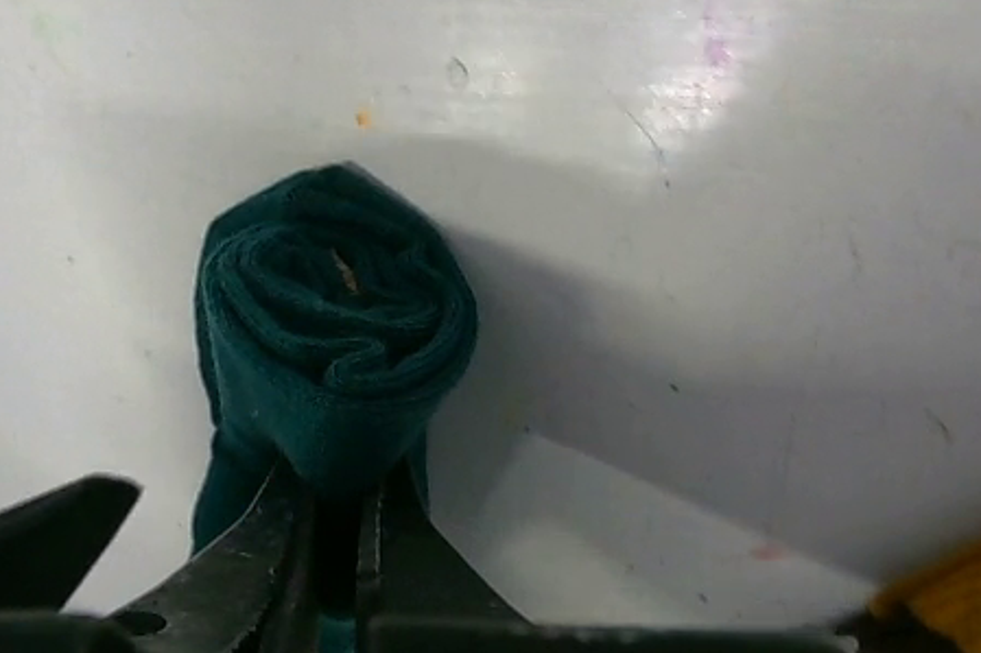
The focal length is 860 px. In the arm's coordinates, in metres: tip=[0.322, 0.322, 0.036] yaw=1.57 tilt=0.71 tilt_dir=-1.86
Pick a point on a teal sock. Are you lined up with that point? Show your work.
Teal sock: pixel (331, 328)
Going straight down, the gripper lands at: (433, 392)
Gap right in the picture ≈ -0.006 m
Gap up in the picture ≈ 0.025 m
Picture right, in the arm's axes = (cos(yaw), sin(yaw)) = (cos(1.57), sin(1.57)) = (0.001, 1.000)
Picture up, in the arm's axes = (-sin(yaw), cos(yaw)) = (-1.000, 0.001)
Move = gap right × picture right + gap up × picture up = -0.006 × (0.001, 1.000) + 0.025 × (-1.000, 0.001) = (-0.025, -0.006) m
Goal = tip + move = (0.322, 0.322) + (-0.025, -0.006) = (0.297, 0.316) m
Length of the move = √((-0.025)² + (-0.006)²) = 0.026 m
Lined up (within 0.02 m)? 0.026 ≥ 0.02, so no
